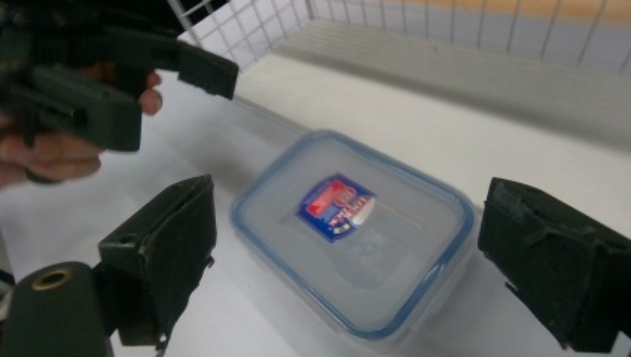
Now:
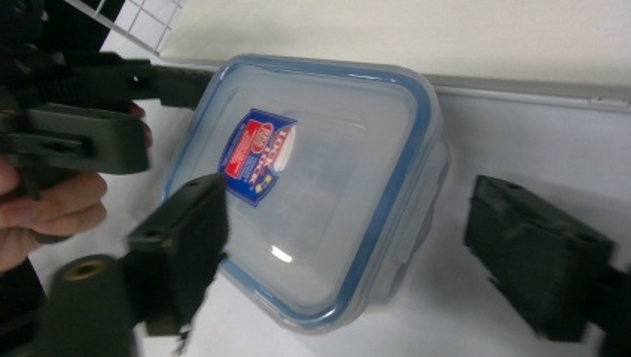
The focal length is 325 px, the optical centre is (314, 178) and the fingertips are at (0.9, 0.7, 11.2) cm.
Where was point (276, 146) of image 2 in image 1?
[356, 206]
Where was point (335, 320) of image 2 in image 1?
[383, 337]
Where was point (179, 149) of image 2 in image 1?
[260, 176]
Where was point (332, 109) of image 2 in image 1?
[403, 197]
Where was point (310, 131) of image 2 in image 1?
[384, 206]
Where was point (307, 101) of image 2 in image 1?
[383, 185]
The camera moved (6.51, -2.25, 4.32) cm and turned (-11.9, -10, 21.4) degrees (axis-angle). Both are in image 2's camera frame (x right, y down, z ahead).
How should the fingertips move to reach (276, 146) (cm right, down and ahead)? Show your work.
Same point in image 1: (356, 206)
Lens distortion: small
With the camera's turn undone = (356, 206) rotated by (11.9, 10, -21.4) degrees = (410, 110)
Disparity in x = 410 − 276 = 134 px
Pixels from centre = 410 − 314 = 96 px
Depth = (focal length × move right − pixels from centre × move ahead) / disparity = (325 × 6.51 − 96 × 4.32) / 134 = (2115.75 − 414.72) / 134 = 1701.03 / 134 = 12.7 cm
Right of the camera = (x − centre x) × depth / focal length = (276 − 314) × 12.7 / 325 = -1.5 cm
Down from the camera = (y − centre y) × depth / focal length = (146 − 178) × 12.7 / 325 = -1.3 cm
Offset = (right, down, depth) − fingertips = (-1.5, -1.3, 12.7) − (0.9, 0.7, 11.2) = (-2.4, -2.0, 1.5) cm
Between the fingers? no
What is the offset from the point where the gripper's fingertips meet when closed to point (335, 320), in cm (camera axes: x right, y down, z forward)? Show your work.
Same point in image 1: (383, 337)
Lens distortion: small
With the camera's turn undone = (383, 337) rotated by (11.9, 10, -21.4) degrees = (479, 223)
Disparity in x = 479 − 335 = 144 px
Pixels from centre = 479 − 314 = 165 px
Depth = (focal length × move right − pixels from centre × move ahead) / disparity = (325 × 6.51 − 165 × 4.32) / 144 = (2115.75 − 712.8) / 144 = 1402.95 / 144 = 9.7 cm
Right of the camera = (x − centre x) × depth / focal length = (335 − 314) × 9.7 / 325 = 0.6 cm
Down from the camera = (y − centre y) × depth / focal length = (320 − 178) × 9.7 / 325 = 4.2 cm
Offset = (right, down, depth) − fingertips = (0.6, 4.2, 9.7) − (0.9, 0.7, 11.2) = (-0.3, 3.5, -1.5) cm
Between the fingers? no
